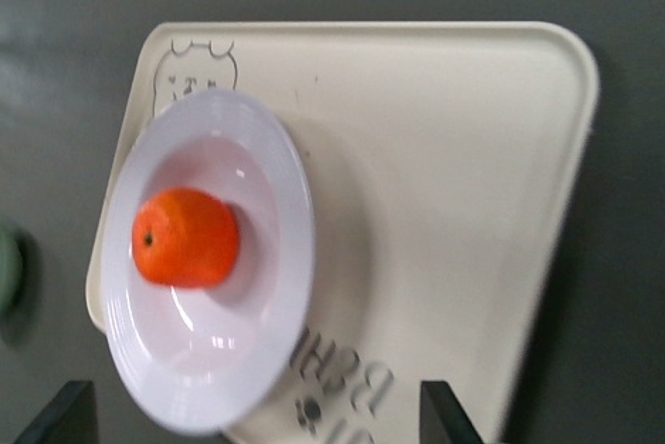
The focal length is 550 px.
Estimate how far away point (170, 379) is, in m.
0.368
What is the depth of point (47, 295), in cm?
58.1
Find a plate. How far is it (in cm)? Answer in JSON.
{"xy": [199, 353], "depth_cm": 37.2}
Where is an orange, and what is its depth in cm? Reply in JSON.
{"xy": [183, 231], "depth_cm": 33.7}
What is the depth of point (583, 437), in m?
0.223
